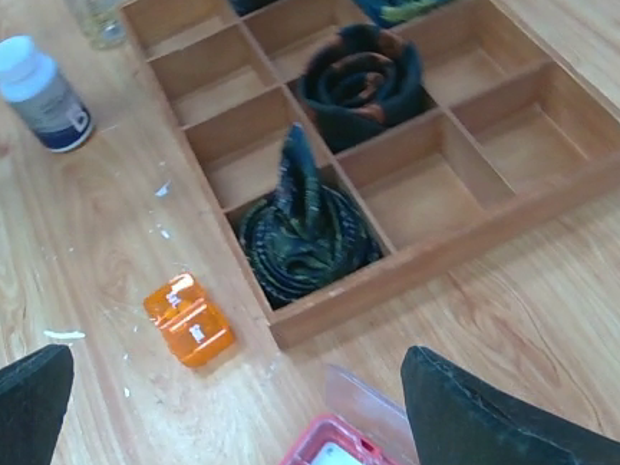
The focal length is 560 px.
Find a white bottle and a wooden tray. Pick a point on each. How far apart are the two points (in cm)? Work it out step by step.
White bottle: pixel (36, 89), depth: about 43.6 cm
Wooden tray: pixel (520, 141), depth: about 40.5 cm
Offset across the image: about 36.9 cm
Depth offset = 43.6 - 40.5 = 3.1 cm
Straight-line distance = sqrt(offset across the image^2 + depth offset^2) = sqrt(36.9^2 + 3.1^2) = 37.0 cm
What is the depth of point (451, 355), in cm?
35.1
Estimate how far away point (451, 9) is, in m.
0.417
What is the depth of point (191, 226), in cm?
43.2
